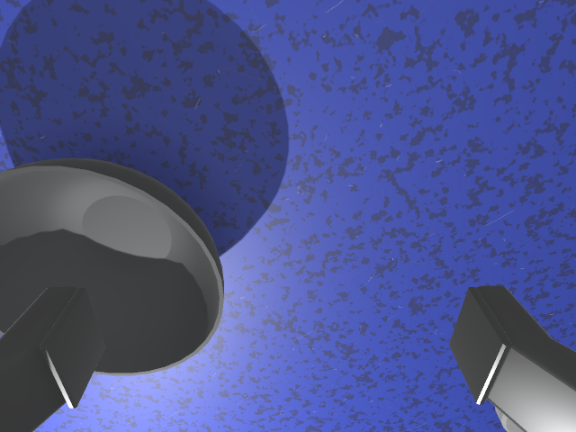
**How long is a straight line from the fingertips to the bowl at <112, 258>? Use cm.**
28.7 cm.

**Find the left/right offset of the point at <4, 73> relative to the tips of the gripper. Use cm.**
Left by 18.7 cm.

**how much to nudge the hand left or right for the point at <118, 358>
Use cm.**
Left by 13.7 cm.

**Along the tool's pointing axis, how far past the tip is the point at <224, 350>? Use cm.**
20.3 cm.

